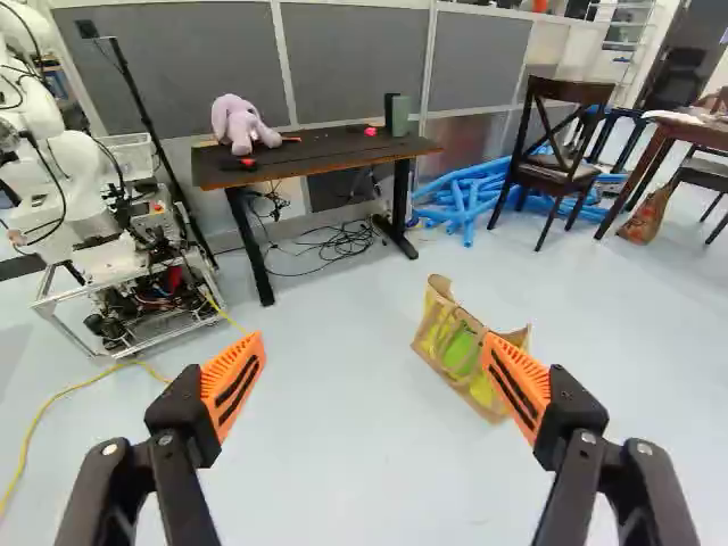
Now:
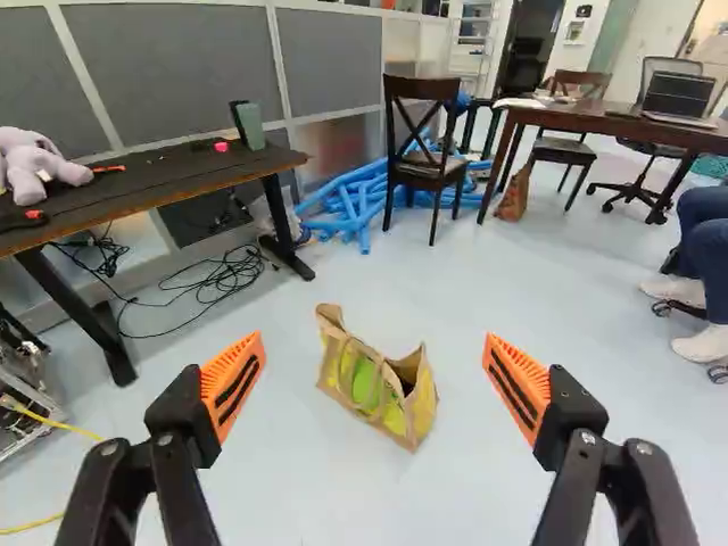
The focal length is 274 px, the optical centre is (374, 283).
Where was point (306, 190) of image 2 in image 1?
[421, 180]
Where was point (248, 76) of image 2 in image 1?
[400, 73]
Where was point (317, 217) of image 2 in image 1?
[426, 207]
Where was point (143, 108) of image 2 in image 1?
[317, 94]
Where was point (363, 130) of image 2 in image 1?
[485, 130]
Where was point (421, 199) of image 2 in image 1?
[533, 205]
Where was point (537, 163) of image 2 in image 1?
[681, 185]
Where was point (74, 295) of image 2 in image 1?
[250, 230]
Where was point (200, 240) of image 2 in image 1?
[327, 209]
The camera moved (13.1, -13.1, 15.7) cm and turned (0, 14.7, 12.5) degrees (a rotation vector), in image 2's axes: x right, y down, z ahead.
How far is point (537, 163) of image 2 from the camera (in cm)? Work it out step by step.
Match in image 1: (681, 185)
Lens distortion: too large to triangulate
Estimated depth: about 310.1 cm
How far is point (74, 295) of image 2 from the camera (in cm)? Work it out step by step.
Match in image 1: (250, 230)
Lens distortion: too large to triangulate
Estimated depth: about 95.0 cm
